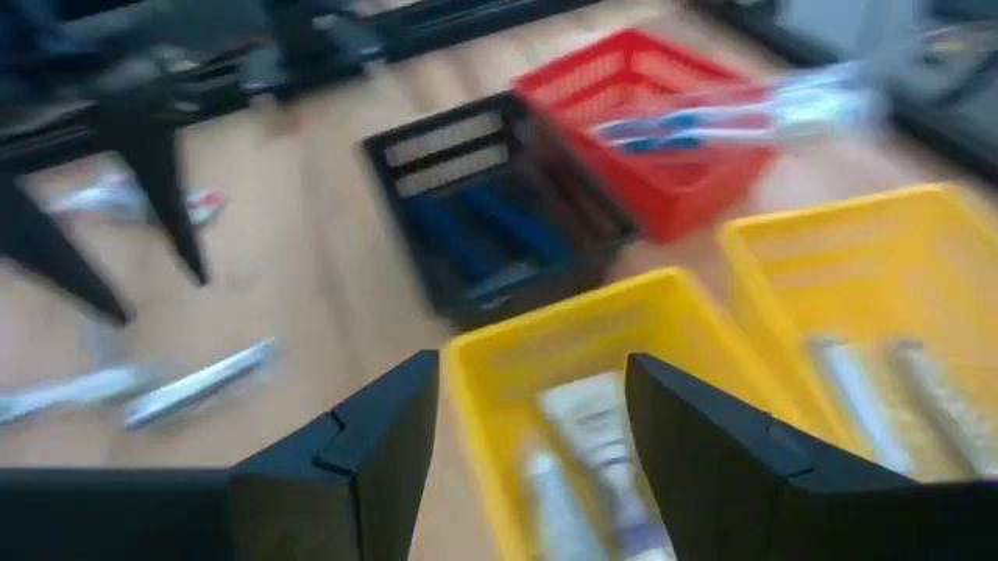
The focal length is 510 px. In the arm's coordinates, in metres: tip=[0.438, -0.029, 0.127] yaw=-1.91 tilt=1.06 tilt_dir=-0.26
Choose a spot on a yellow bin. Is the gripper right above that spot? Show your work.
Yellow bin: pixel (685, 318)
Going straight down, the gripper lands at: (560, 516)
Error right in the image ≈ 0.062 m
Error up in the image ≈ 0.077 m
Image right, in the arm's axes = (cos(yaw), sin(yaw)) = (cos(-1.91), sin(-1.91)) = (-0.333, -0.943)
Image up, in the arm's axes = (-sin(yaw), cos(yaw)) = (0.943, -0.333)
Move = error right × image right + error up × image up = 0.062 × (-0.333, -0.943) + 0.077 × (0.943, -0.333) = (0.052, -0.084) m
New position = tip + move = (0.438, -0.029) + (0.052, -0.084) = (0.490, -0.113) m
Length of the move = √(0.052² + (-0.084)²) = 0.099 m
Lined up (within 0.02 m)? 0.099 ≥ 0.02, so no
